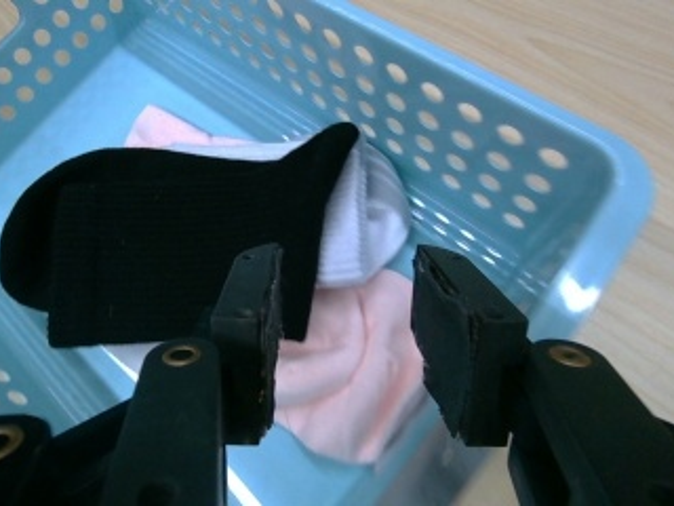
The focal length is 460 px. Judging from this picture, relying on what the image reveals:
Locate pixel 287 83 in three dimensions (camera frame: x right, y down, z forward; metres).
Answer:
(-0.025, -0.084, 0.225)

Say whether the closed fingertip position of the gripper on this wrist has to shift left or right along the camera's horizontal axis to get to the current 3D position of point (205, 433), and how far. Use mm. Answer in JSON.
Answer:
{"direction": "left", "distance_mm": 17}

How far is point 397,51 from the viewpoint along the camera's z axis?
0.154 meters

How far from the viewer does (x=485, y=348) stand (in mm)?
74

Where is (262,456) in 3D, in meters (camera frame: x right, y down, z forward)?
(-0.032, 0.087, 0.194)

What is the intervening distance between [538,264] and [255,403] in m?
0.123

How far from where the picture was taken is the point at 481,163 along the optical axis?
17.2cm

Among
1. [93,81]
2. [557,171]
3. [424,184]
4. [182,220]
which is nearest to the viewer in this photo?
[557,171]

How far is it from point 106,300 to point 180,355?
13.3cm

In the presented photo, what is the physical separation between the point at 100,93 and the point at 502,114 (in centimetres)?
23.4

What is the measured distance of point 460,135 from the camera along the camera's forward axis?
0.551 ft

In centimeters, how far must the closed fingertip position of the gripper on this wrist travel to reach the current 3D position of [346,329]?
7.9

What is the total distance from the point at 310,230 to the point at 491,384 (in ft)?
0.384

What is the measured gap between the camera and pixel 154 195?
19.3cm

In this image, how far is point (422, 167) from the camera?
20.3 cm

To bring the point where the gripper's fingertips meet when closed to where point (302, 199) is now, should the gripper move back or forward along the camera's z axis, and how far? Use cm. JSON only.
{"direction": "forward", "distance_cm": 7.0}

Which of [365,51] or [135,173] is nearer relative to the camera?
[365,51]

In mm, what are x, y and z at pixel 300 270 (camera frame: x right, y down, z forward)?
(-15, 7, 179)

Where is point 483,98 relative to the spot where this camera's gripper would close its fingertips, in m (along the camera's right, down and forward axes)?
(0.044, -0.055, 0.032)

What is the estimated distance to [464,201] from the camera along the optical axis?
0.201m

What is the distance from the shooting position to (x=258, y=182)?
0.191m

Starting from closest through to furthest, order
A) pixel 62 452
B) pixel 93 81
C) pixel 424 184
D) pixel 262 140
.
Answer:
pixel 62 452, pixel 424 184, pixel 262 140, pixel 93 81

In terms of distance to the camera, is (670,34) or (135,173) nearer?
(135,173)

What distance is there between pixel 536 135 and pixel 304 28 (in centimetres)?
9.6

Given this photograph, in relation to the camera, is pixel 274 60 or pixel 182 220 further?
pixel 274 60

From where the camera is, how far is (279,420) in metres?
0.192

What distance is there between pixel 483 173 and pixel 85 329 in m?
0.170
